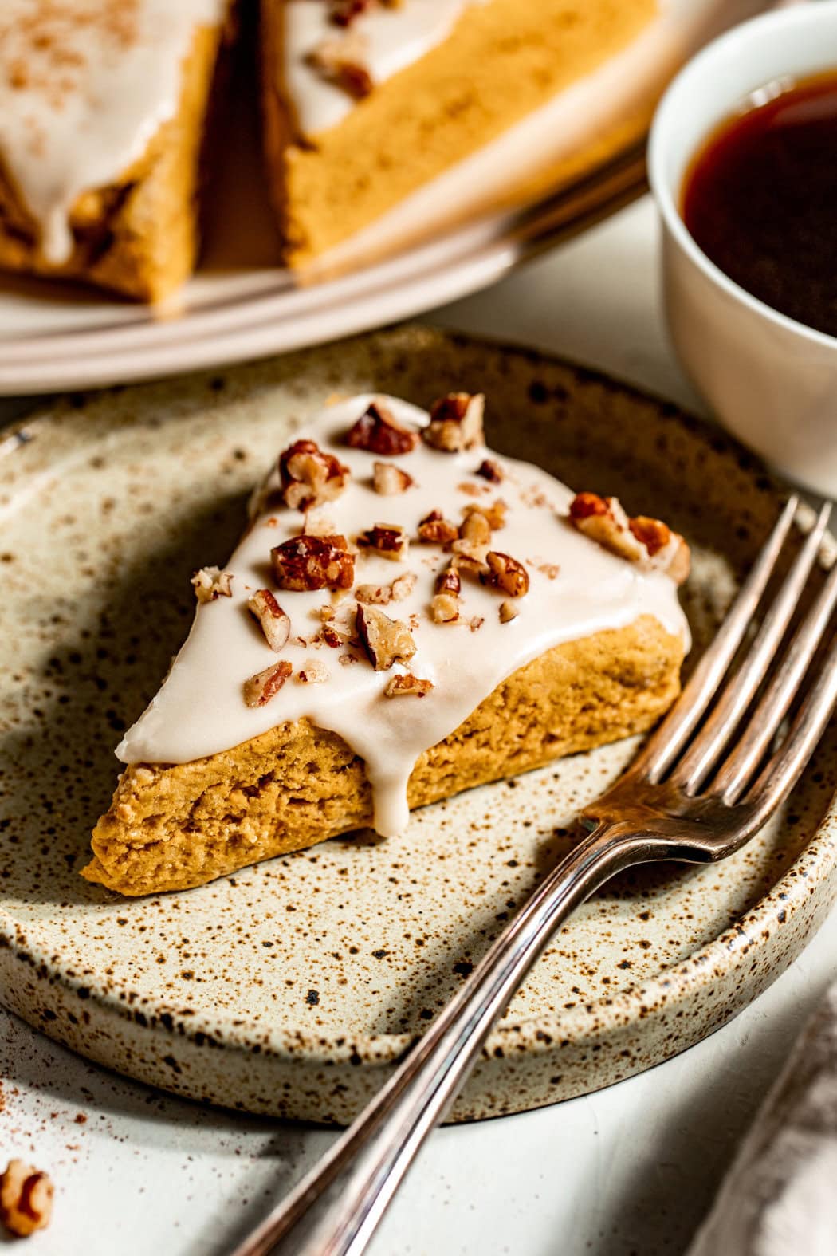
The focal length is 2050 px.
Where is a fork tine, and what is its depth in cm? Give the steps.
Pixel: (713, 659)
Endpoints: (648, 777), (798, 500)
Span in pixels = sqrt((798 - 648)^2 + (777 - 500)^2) = 315 px
True span: about 4.8 cm
Depth = focal length * true span / span in pixels = 2050 * 4.8 / 315 = 31.2 cm
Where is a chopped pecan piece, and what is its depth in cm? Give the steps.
Pixel: (631, 535)
Endpoints: (571, 502), (688, 565)
Span in pixels = sqrt((688 - 571)^2 + (565 - 502)^2) = 133 px
True span: about 2.0 cm
Depth = focal length * true span / span in pixels = 2050 * 2.0 / 133 = 30.8 cm
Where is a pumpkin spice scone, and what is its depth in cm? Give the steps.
Pixel: (390, 644)
Endpoints: (94, 830), (651, 519)
Span in pixels = sqrt((651 - 94)^2 + (830 - 519)^2) = 638 px
True span: about 9.2 cm
Depth = focal length * true span / span in pixels = 2050 * 9.2 / 638 = 29.6 cm
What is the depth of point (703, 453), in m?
0.339
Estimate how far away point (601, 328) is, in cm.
39.6
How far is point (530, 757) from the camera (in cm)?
30.6
